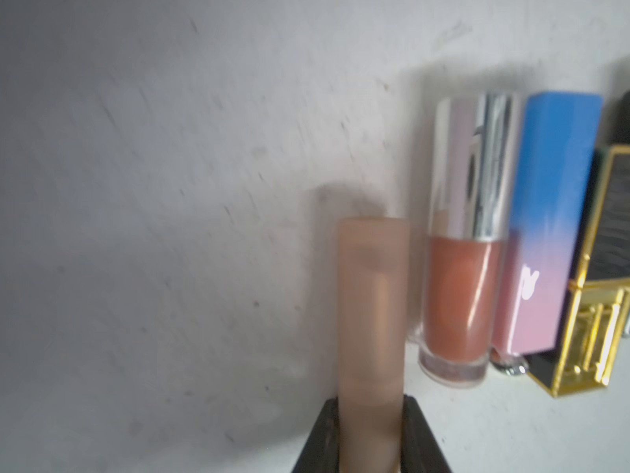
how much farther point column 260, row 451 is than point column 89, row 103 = 2.4 cm
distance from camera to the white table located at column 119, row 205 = 7.9 cm
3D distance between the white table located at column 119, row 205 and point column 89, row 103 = 2.2 cm
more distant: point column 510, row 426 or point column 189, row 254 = point column 510, row 426
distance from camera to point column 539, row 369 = 8.2 cm
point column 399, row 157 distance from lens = 7.7 cm
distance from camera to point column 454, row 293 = 7.2 cm
